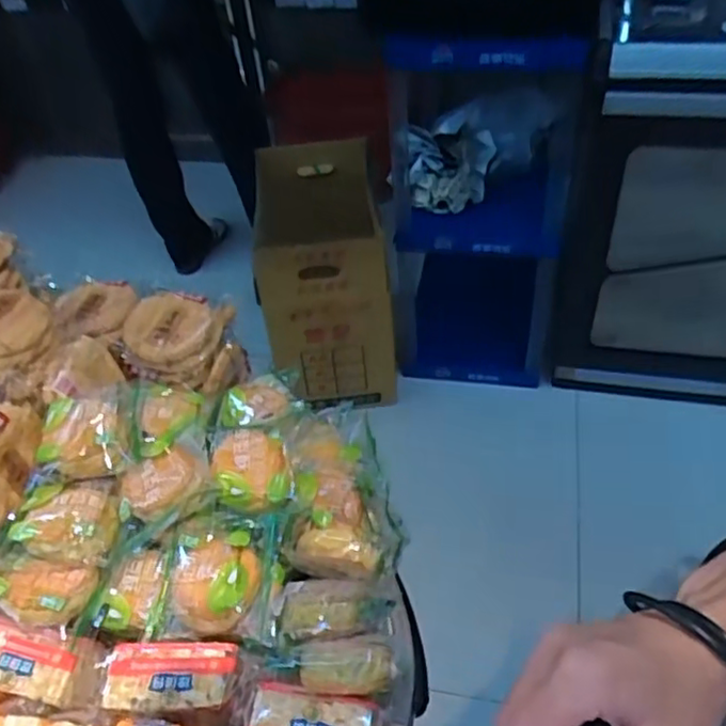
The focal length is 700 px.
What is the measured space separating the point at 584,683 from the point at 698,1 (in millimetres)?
1397

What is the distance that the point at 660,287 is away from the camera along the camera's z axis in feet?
4.839

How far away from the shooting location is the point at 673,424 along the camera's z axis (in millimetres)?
1806

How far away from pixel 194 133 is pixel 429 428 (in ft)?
4.406

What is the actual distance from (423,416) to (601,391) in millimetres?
446

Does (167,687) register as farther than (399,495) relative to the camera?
No

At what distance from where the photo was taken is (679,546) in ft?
6.357

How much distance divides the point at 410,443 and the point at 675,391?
25.84 inches

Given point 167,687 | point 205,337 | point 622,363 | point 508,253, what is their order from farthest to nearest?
point 622,363, point 508,253, point 205,337, point 167,687

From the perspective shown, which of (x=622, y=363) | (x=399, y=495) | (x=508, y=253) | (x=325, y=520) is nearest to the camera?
(x=325, y=520)

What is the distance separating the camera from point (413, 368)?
6.280 ft

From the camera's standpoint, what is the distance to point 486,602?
1.977 m

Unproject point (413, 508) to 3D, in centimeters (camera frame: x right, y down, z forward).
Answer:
(13.8, 39.7, 191.8)

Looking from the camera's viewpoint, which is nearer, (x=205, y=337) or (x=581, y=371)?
(x=205, y=337)

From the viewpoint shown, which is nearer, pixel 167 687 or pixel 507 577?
pixel 167 687

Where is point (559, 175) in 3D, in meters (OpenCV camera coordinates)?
(0.380, -0.362, 1.358)

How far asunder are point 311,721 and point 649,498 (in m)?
1.727

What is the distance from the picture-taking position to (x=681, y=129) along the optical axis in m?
1.204

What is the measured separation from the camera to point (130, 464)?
45.4 cm

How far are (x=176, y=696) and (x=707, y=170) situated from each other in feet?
4.018

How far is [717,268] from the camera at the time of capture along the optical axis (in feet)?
4.618

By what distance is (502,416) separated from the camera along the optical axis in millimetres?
1822

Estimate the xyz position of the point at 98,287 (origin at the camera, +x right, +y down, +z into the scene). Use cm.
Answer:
(-23.4, -6.7, 62.3)
